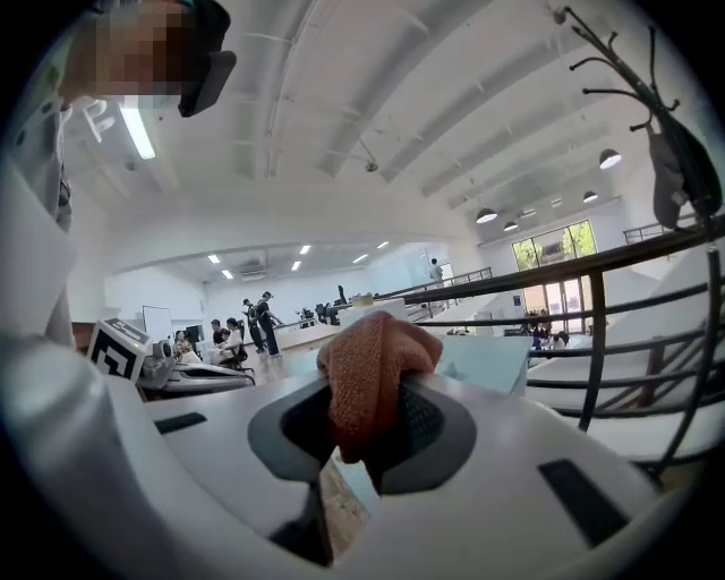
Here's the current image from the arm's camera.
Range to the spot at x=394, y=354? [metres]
0.09 metres.

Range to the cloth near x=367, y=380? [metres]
0.08 metres.

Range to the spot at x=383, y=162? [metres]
3.34 metres.

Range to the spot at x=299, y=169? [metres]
2.81 metres.

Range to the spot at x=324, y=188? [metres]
3.18 metres.

